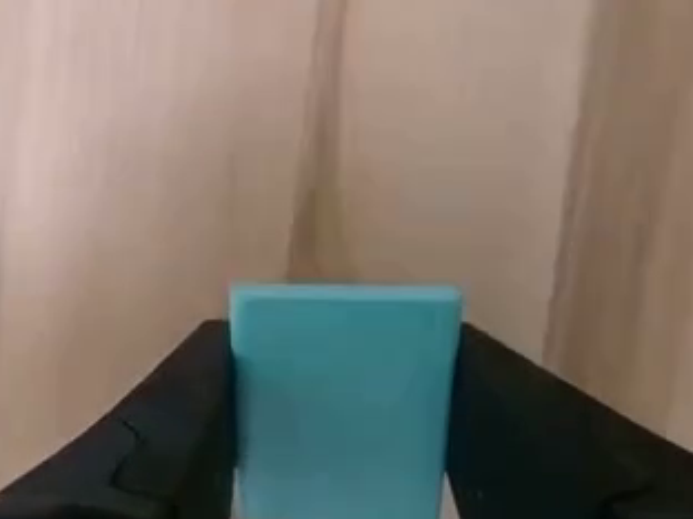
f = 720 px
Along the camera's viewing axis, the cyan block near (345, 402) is 94 millimeters out.
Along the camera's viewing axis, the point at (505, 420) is 79 millimeters out.
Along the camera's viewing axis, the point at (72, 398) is 115 millimeters out.
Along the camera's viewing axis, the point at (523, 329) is 131 millimeters out.
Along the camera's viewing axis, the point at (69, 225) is 112 millimeters out.
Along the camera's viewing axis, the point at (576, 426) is 74 millimeters out.
